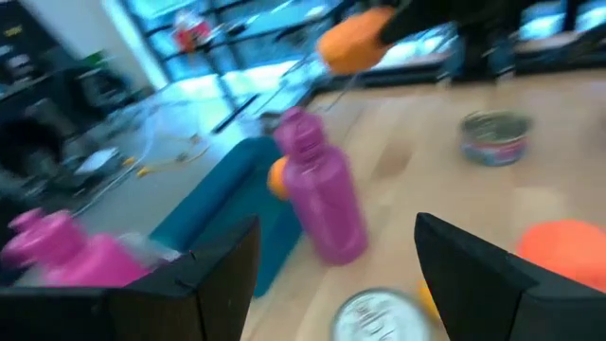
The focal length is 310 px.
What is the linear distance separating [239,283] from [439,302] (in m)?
0.06

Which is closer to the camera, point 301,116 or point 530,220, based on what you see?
point 301,116

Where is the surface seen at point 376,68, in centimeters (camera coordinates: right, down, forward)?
(17.3, -25.7, 74.9)

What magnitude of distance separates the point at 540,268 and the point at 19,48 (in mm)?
3666

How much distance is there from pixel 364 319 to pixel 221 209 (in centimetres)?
31.8

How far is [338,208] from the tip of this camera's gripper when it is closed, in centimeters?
21.4

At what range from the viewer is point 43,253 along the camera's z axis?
0.27 meters

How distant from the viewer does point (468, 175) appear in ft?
1.39

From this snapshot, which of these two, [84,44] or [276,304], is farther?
[84,44]

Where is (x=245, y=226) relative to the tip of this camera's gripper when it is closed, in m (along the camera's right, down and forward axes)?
(-0.028, -0.003, -0.017)

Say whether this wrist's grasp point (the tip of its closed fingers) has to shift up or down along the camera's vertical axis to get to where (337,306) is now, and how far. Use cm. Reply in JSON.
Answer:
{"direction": "down", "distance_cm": 12.5}

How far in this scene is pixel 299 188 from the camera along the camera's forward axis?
308mm

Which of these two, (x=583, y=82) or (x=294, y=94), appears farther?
(x=294, y=94)

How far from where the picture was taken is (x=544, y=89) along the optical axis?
1.712ft

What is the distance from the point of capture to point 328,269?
37.3 cm

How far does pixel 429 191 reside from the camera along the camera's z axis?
421mm

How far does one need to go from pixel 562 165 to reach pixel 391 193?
0.712 feet

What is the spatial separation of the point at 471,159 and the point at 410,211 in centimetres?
12.7

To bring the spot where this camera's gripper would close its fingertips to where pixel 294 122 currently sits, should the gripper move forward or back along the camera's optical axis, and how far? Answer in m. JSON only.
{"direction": "forward", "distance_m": 0.175}

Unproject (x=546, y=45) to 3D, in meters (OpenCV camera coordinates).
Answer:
(0.465, -0.247, 0.586)

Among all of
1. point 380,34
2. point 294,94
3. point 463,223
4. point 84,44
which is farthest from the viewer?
point 84,44

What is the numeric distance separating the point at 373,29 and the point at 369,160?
0.765 feet

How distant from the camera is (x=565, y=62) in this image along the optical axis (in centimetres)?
53.0

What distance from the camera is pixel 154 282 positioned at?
6.1 cm

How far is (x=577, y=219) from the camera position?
330 millimetres

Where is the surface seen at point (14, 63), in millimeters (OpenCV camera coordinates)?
(-2424, -914, 2533)

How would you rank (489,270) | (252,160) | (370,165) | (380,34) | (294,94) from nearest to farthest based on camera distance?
(489,270) → (380,34) → (370,165) → (252,160) → (294,94)
